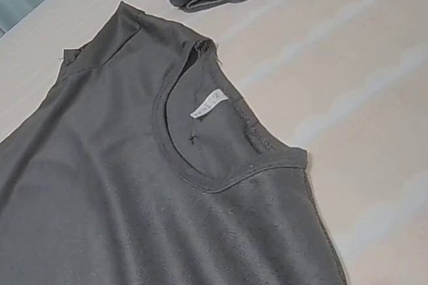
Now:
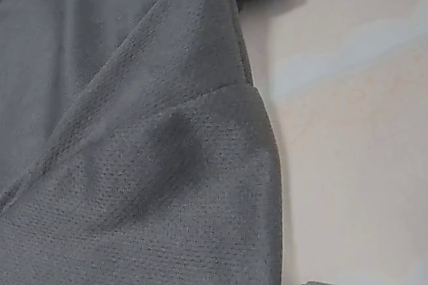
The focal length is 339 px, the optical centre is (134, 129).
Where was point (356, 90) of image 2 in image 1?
[370, 264]
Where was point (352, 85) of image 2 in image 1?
[366, 261]
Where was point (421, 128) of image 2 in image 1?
out of view
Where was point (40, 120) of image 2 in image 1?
out of view
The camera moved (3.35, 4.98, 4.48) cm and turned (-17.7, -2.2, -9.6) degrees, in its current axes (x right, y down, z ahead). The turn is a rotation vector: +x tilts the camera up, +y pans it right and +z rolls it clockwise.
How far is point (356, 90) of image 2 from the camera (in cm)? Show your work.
Match in image 1: (370, 264)
Lens distortion: too large to triangulate
Depth ≈ 9.6 cm
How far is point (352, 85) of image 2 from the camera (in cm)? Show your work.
Match in image 1: (366, 261)
Lens distortion: too large to triangulate
Depth ≈ 9.8 cm
